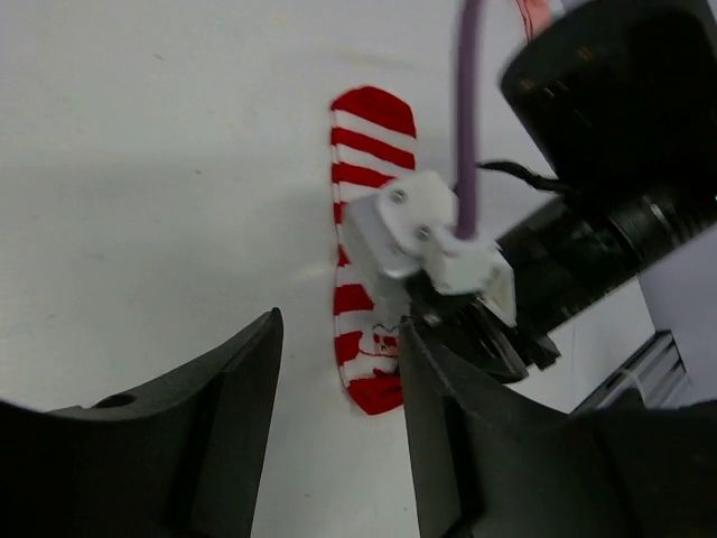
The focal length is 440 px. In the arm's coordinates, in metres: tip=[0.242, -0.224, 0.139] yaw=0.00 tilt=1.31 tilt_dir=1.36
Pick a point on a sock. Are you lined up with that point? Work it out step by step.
Sock: pixel (372, 126)
Spot straight below the gripper: (208, 364)
Error right in the picture ≈ 0.108 m
Error up in the picture ≈ 0.205 m
Picture right, in the arm's axes = (cos(yaw), sin(yaw)) = (cos(0.00), sin(0.00)) = (1.000, 0.000)
Picture up, in the arm's axes = (-sin(yaw), cos(yaw)) = (0.000, 1.000)
Move = error right · picture right + error up · picture up = 0.108 · (1.000, 0.000) + 0.205 · (0.000, 1.000) = (0.108, 0.205) m
New position = tip + move = (0.242, -0.224) + (0.108, 0.205) = (0.350, -0.019) m
Distance to move = √(0.108² + 0.205²) = 0.232 m
Lined up (within 0.02 m)? 0.232 ≥ 0.02, so no
